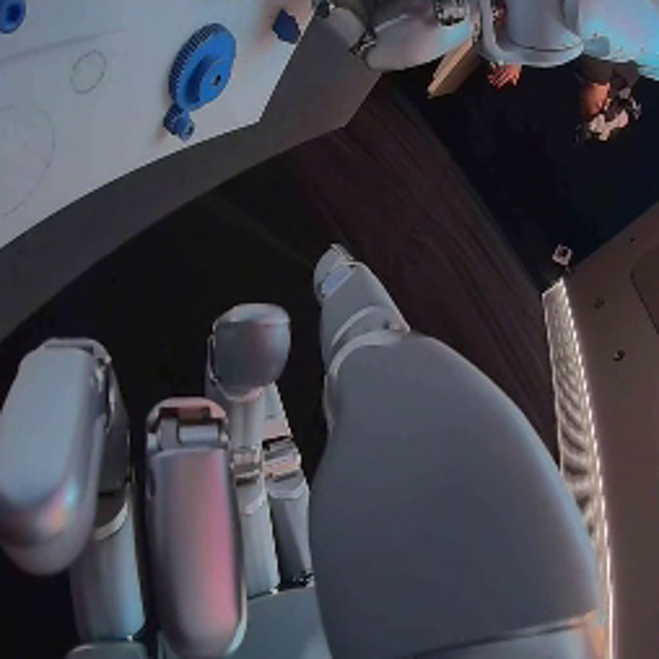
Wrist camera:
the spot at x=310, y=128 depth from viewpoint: 23.8 in
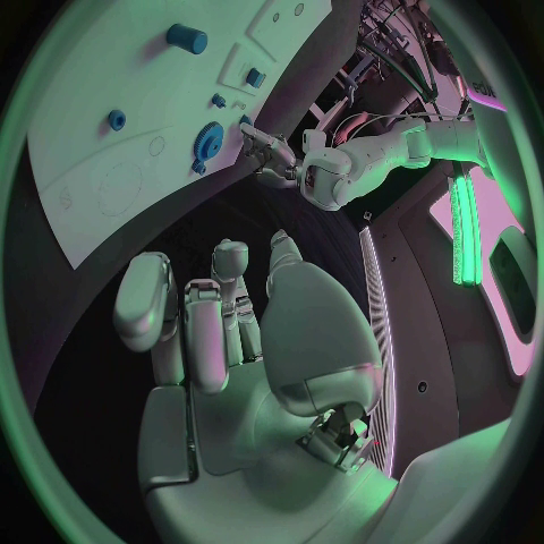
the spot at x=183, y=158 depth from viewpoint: 7.6 in
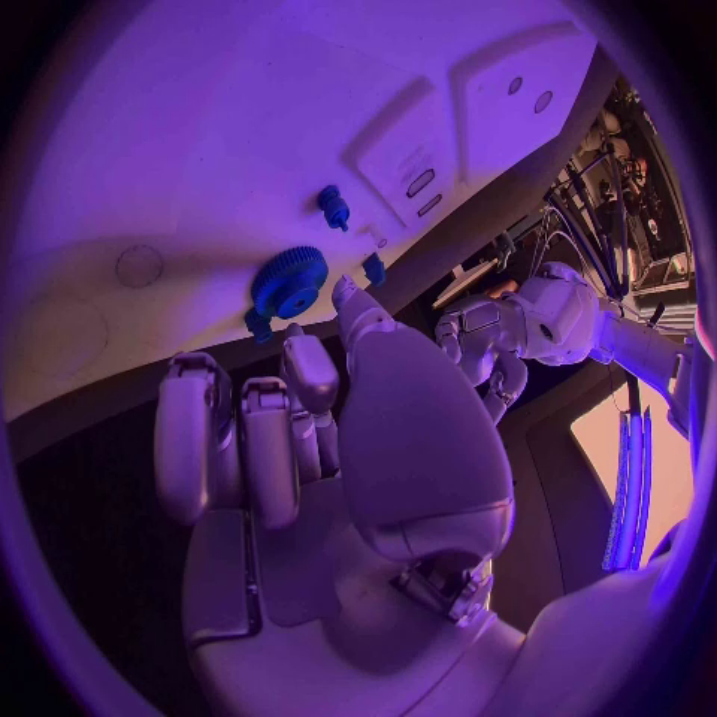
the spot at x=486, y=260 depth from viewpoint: 49.2 in
